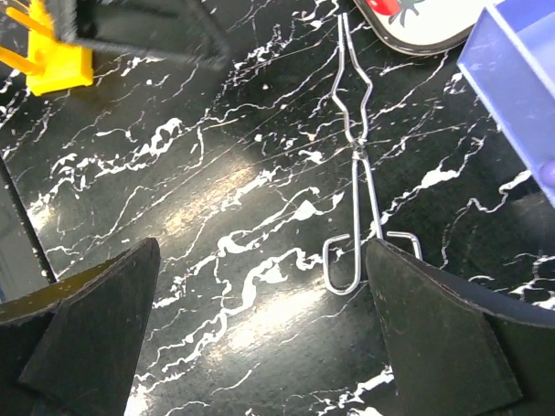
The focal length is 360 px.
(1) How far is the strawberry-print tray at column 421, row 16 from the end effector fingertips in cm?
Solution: 26.5cm
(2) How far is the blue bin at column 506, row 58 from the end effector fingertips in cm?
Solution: 20.6cm
